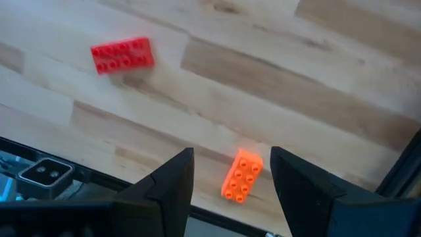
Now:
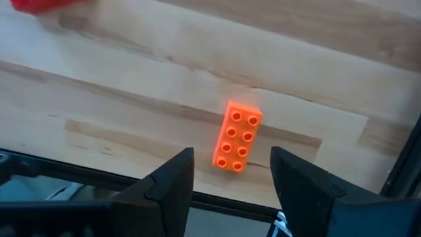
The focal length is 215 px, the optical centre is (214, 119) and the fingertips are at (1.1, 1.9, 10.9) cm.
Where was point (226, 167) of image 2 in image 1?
[231, 198]
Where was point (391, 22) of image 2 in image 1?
[367, 108]
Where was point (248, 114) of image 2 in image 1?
[252, 163]
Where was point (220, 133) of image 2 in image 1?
[229, 173]
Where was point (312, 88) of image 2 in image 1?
[303, 148]
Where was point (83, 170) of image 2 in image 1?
[120, 182]
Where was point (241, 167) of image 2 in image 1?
[242, 199]
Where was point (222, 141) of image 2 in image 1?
[230, 179]
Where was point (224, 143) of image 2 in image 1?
[232, 181]
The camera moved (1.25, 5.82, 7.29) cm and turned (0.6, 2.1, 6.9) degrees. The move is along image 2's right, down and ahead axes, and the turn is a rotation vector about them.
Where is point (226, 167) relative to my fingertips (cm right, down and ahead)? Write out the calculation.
In image 1: (231, 198)
Lens distortion: small
Corrected for the turn = (231, 198) rotated by (-0.6, -2.1, -6.9) degrees = (233, 198)
Parallax in y = 198 - 167 = 31 px
Pixels from centre = 198 - 119 = 79 px
Depth = (focal length * move down - pixels from centre * move ahead) / parallax = (215 * 5.82 - 79 * 7.29) / 31 = (1251.3 - 575.91) / 31 = 675.39 / 31 = 21.8 cm
Right of the camera = (x - centre x) * depth / focal length = (226 - 214) * 21.8 / 215 = 1.2 cm
Down from the camera = (y - centre y) * depth / focal length = (167 - 119) * 21.8 / 215 = 4.9 cm
Offset = (right, down, depth) - fingertips = (1.2, 4.9, 21.8) - (1.1, 1.9, 10.9) = (0.1, 3.0, 10.9) cm
Is that point where the fingertips would close? no
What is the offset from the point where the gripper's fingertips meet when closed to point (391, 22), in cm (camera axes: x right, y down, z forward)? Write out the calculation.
In image 1: (367, 108)
Lens distortion: small
Corrected for the turn = (367, 108) rotated by (-0.6, -2.1, -6.9) degrees = (353, 93)
Parallax in y = 93 - 22 = 71 px
Pixels from centre = 93 - 119 = -26 px
Depth = (focal length * move down - pixels from centre * move ahead) / parallax = (215 * 5.82 - (-26) * 7.29) / 71 = (1251.3 - (-189.54)) / 71 = 1440.84 / 71 = 20.3 cm
Right of the camera ≈ 16.9 cm
Down from the camera ≈ -9.3 cm
Offset = (right, down, depth) - fingertips = (16.9, -9.3, 20.3) - (1.1, 1.9, 10.9) = (15.8, -11.2, 9.4) cm
Is that point where the fingertips would close? no
